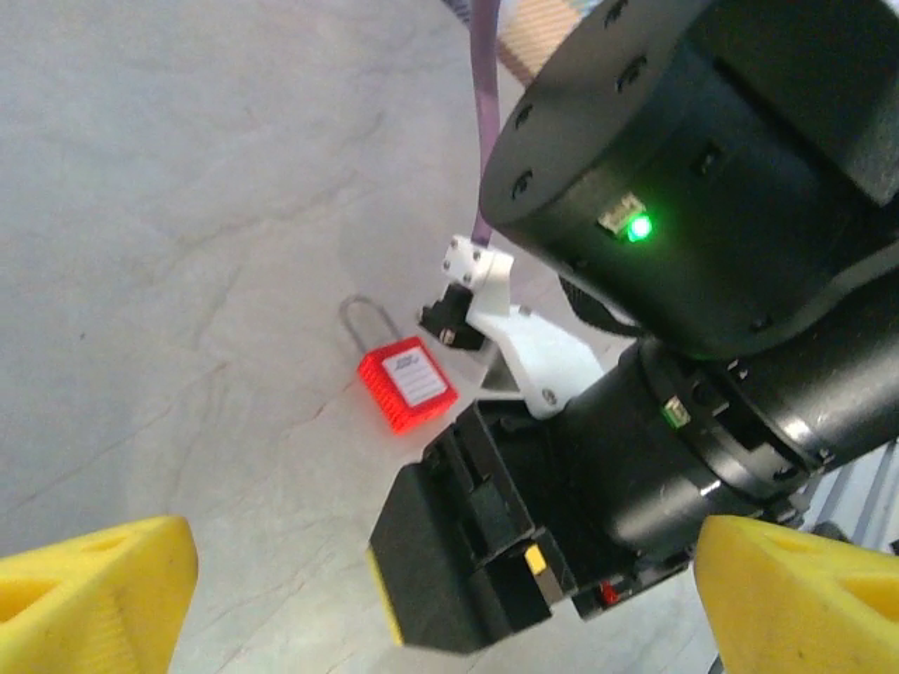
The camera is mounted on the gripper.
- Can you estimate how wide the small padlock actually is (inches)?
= 1.6
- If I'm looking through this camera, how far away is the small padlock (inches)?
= 11.9
